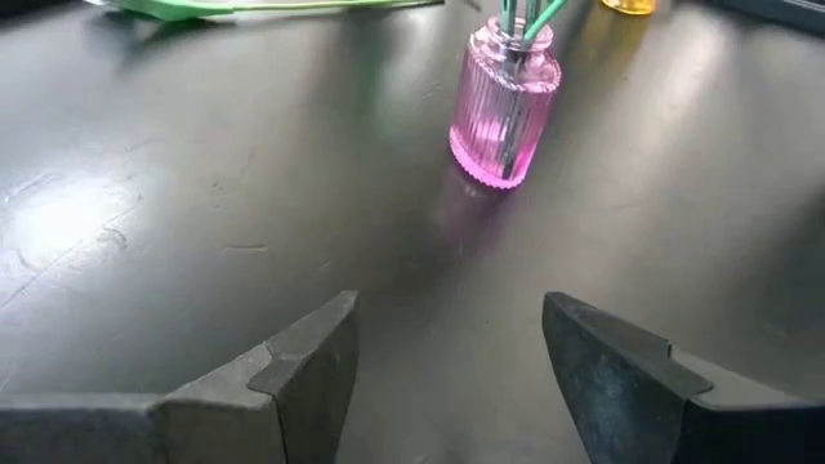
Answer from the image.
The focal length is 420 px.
Next: overall length of the pink vase at (504, 106).
A: 0.038 m
B: 0.076 m
C: 0.154 m
D: 0.310 m
=> B: 0.076 m
What distance separates the pink vase at (504, 106) from the camera?
A: 0.207 m
B: 0.116 m
=> A: 0.207 m
